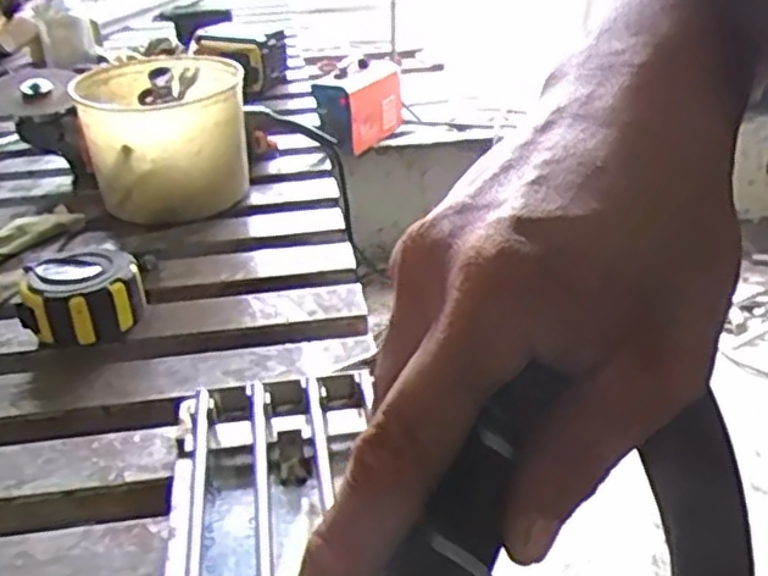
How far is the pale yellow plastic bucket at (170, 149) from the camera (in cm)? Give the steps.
Endpoints: (85, 139), (247, 140)
Real size: about 15.5 cm
Apparent size = sqrt((247 - 85)^2 + (140 - 139)^2) = 162 px
Focal length: about 820 px
Distance from the camera = focal length * real size / apparent size = 820 * 15.5 / 162 = 78.5 cm
